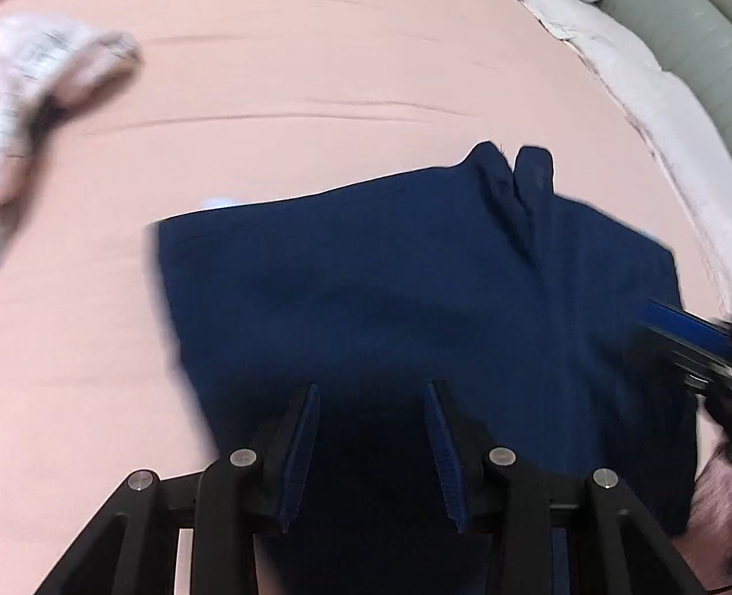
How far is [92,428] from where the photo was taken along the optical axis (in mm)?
110

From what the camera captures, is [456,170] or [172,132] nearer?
[172,132]

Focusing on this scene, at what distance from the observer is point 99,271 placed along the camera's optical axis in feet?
0.436

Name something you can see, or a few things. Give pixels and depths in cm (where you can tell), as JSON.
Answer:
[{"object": "grey headboard", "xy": [722, 50]}, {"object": "navy shorts", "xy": [407, 308], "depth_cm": 16.4}, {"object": "pink bed", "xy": [320, 62], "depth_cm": 22.0}]

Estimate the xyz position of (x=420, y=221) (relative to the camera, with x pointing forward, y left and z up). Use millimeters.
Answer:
(184, -29, 40)

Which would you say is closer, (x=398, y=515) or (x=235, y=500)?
(x=235, y=500)

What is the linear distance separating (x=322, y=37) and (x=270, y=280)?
0.223 m

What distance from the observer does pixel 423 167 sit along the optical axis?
20.6 centimetres

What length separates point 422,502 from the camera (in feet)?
0.442

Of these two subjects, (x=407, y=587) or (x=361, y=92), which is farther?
(x=361, y=92)

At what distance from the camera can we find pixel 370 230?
0.571ft

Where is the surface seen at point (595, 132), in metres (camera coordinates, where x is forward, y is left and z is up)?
(0.315, -0.263, 0.192)

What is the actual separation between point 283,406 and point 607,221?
0.927 ft

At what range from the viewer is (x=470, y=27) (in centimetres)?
32.5

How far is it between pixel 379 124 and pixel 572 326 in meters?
0.175

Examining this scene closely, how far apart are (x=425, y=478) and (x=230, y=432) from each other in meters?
0.084

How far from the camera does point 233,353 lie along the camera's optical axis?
0.454 feet

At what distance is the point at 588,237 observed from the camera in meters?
0.226
